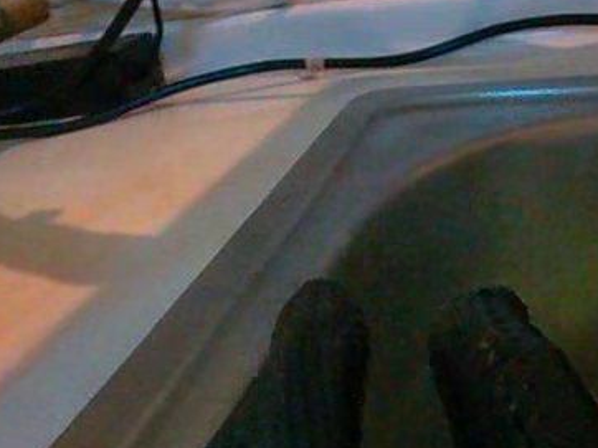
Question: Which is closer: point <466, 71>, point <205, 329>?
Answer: point <205, 329>

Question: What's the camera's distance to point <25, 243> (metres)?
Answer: 0.250 metres

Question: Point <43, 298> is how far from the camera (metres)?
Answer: 0.208 metres

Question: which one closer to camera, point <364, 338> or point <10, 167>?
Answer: point <364, 338>

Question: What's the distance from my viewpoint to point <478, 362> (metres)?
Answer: 0.079 metres

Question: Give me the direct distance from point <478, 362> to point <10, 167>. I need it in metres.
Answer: 0.309 metres

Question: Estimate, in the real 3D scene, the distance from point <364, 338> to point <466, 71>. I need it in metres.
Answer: 0.265 metres

